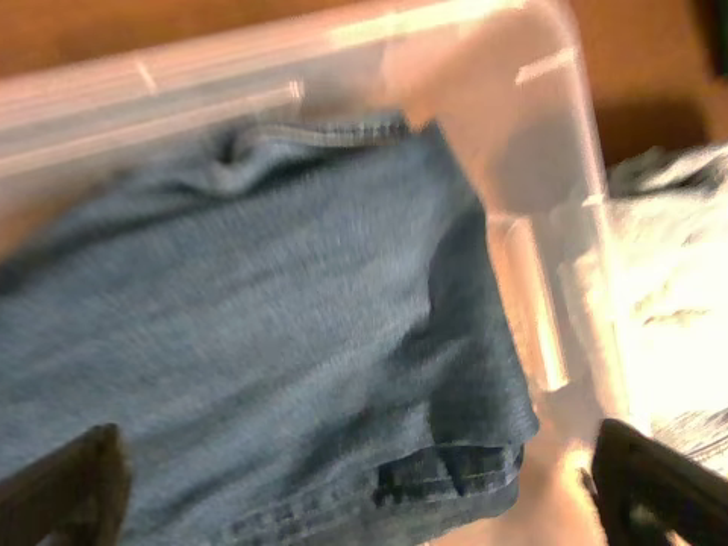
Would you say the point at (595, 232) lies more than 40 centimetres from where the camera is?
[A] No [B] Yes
[A] No
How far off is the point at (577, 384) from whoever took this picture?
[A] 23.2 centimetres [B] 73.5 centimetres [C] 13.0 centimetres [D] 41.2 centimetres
[A] 23.2 centimetres
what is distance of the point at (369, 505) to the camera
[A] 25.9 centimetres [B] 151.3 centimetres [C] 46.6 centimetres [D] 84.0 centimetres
[A] 25.9 centimetres
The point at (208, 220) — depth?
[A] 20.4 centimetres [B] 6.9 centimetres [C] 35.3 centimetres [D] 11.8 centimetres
[A] 20.4 centimetres
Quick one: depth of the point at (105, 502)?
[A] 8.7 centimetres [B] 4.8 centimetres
[A] 8.7 centimetres
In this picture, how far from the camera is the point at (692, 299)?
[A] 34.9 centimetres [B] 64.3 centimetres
[A] 34.9 centimetres
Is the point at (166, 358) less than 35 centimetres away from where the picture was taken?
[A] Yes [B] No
[A] Yes
